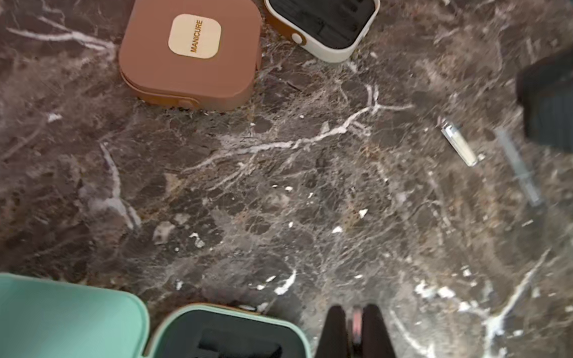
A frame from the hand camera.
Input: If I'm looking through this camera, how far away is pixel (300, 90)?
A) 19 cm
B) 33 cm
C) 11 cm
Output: B
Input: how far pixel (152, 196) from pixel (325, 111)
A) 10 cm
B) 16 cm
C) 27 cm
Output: B
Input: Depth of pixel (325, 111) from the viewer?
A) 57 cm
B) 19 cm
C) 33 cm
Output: C
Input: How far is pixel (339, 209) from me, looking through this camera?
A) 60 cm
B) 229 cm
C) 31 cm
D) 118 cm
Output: C
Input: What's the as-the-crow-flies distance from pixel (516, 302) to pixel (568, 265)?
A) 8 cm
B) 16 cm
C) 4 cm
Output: A
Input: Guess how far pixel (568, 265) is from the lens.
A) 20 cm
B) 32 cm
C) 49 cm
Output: B
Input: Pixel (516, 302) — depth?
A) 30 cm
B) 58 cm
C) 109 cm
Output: A
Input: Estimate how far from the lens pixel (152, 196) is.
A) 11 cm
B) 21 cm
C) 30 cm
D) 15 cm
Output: C
